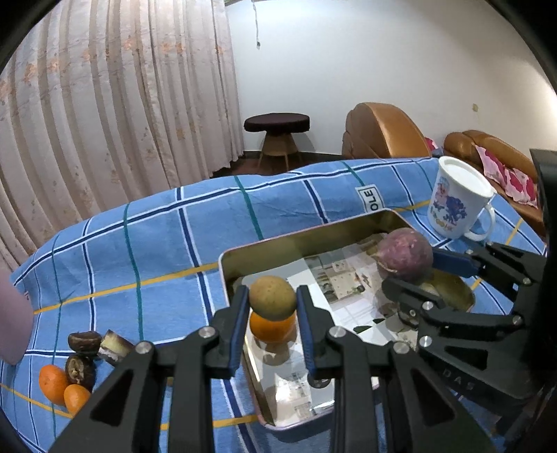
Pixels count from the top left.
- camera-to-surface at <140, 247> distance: 0.213 m.
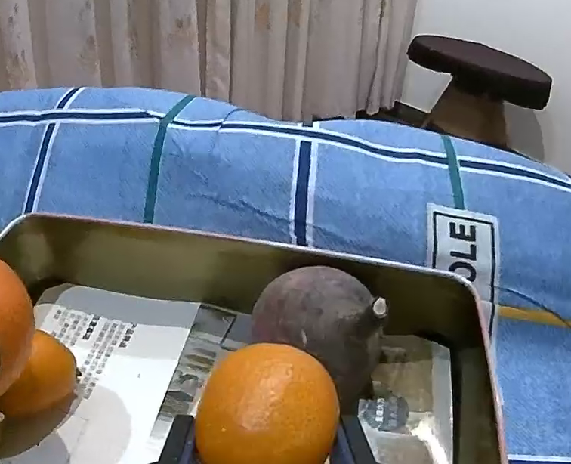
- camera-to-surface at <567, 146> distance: 1.937 m.
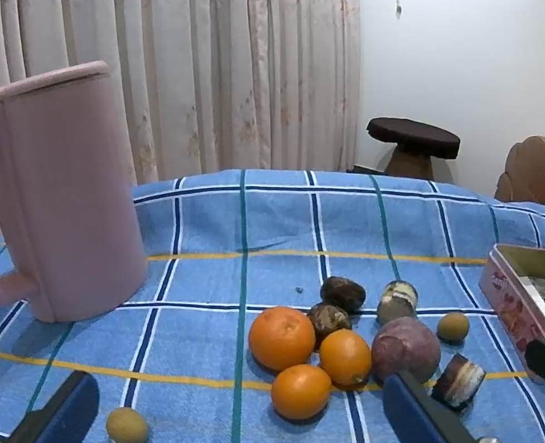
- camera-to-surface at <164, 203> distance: 0.380 m.
